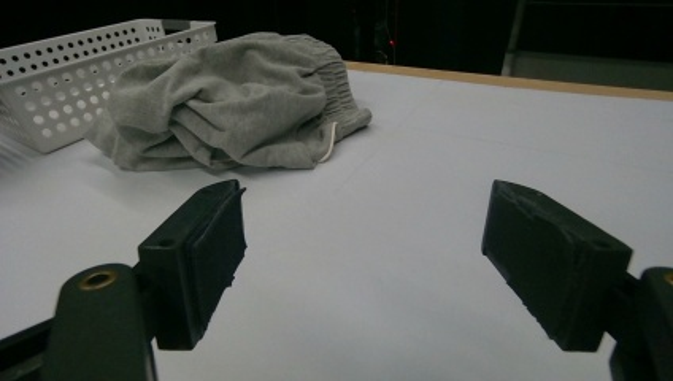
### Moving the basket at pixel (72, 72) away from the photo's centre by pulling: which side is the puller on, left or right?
Left.

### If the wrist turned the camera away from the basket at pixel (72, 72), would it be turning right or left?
Right.

